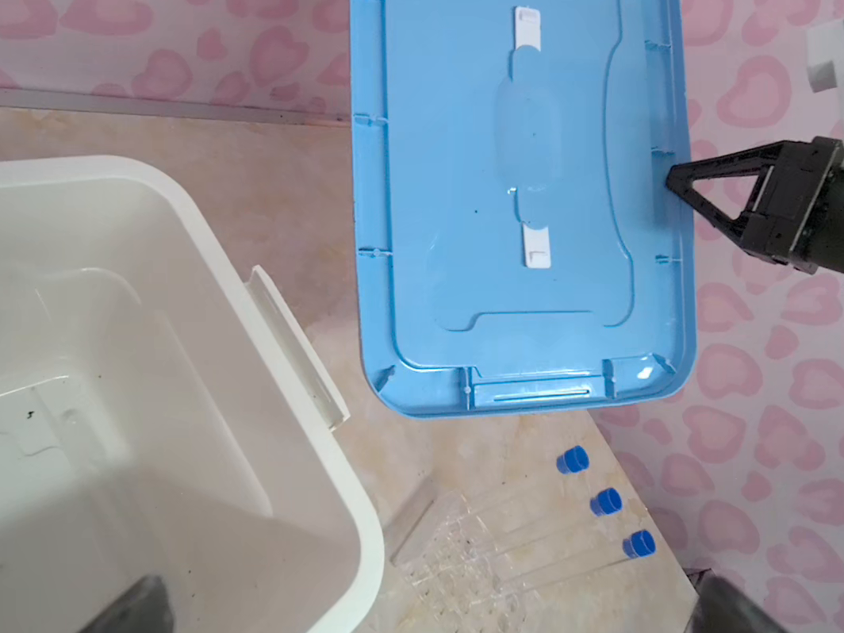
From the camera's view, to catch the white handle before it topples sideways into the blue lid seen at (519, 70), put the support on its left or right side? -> right
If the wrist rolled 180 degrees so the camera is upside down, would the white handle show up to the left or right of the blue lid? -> right
